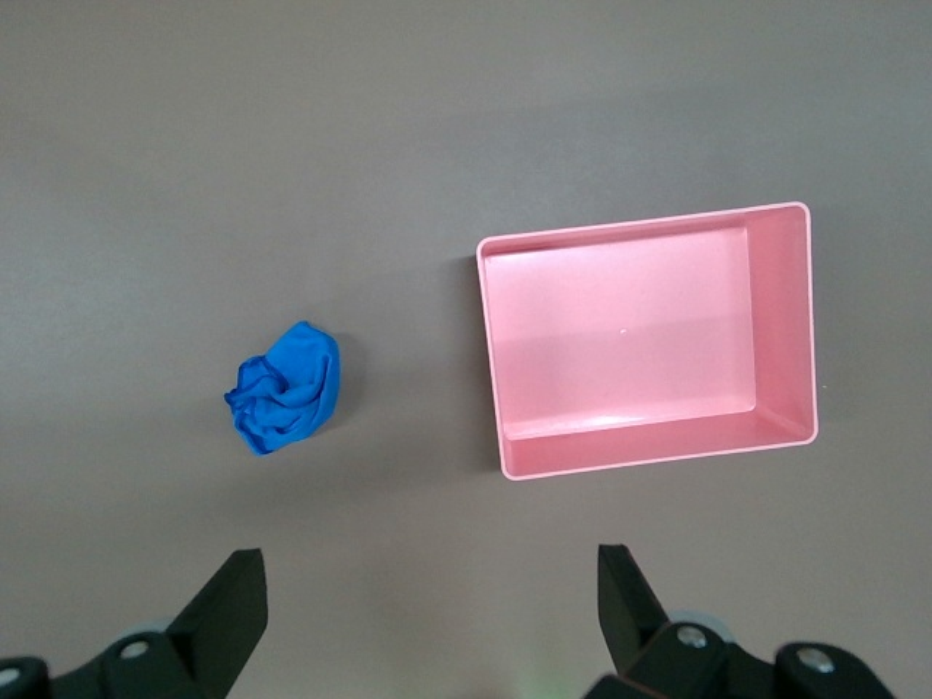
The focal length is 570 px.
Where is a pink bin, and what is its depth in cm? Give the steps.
Location: (651, 340)
Edge pixels: (490, 360), (813, 323)
Apparent size = √((813 − 490)² + (360 − 323)²) = 325 px
Real size ≈ 33.2 cm
Distance from the camera = focal length × real size / apparent size = 570 × 33.2 / 325 = 58.2 cm
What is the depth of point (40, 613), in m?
0.68
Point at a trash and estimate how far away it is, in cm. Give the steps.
Location: (287, 385)
Edge pixels: (236, 429), (340, 352)
Apparent size = √((340 − 236)² + (429 − 352)²) = 129 px
Real size ≈ 14.2 cm
Distance from the camera = focal length × real size / apparent size = 570 × 14.2 / 129 = 62.7 cm
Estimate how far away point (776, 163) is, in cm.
62.4
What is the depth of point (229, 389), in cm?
65.2
